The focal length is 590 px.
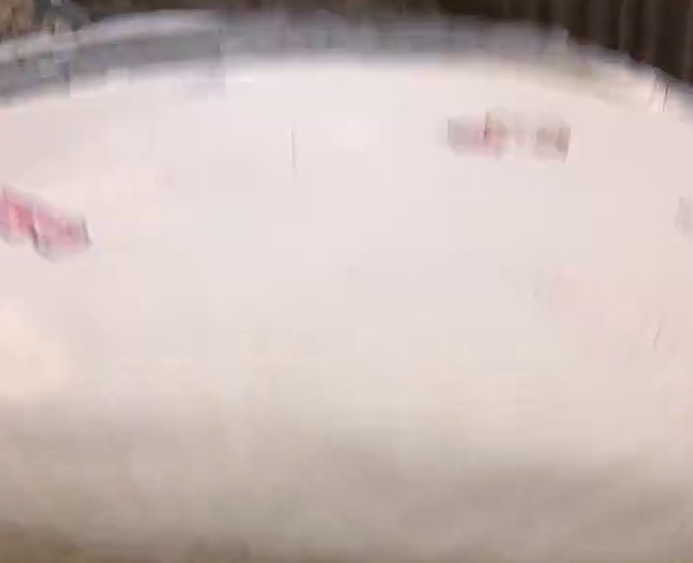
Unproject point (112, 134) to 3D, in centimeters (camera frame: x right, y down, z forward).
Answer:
(-21.1, -14.7, 51.3)

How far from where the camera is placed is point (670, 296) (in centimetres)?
26.8

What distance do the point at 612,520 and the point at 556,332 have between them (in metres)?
0.084

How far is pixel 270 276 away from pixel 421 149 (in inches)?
8.27

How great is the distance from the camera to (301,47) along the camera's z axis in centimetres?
84.5

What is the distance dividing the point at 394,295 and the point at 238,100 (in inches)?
15.43

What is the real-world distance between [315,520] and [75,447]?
96 millimetres

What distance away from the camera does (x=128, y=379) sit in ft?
0.719

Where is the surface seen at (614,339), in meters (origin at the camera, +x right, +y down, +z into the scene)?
(0.117, 0.020, 0.238)

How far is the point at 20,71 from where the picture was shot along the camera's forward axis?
1002 mm

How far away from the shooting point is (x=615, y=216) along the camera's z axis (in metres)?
0.348

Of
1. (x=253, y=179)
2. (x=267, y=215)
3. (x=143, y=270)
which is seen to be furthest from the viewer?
(x=253, y=179)

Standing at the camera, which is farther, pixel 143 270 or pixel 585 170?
pixel 585 170

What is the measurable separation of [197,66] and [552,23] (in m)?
1.305

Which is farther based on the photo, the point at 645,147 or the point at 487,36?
the point at 487,36

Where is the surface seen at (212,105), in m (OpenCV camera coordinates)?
(-0.129, -0.183, 0.572)

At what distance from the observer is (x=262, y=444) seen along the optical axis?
202mm

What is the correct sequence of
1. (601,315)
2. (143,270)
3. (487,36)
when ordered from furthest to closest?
(487,36)
(143,270)
(601,315)

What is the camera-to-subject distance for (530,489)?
0.191 meters

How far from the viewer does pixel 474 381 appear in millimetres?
219

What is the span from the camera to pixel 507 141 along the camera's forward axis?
469 millimetres

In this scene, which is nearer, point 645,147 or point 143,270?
point 143,270

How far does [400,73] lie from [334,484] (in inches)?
22.79
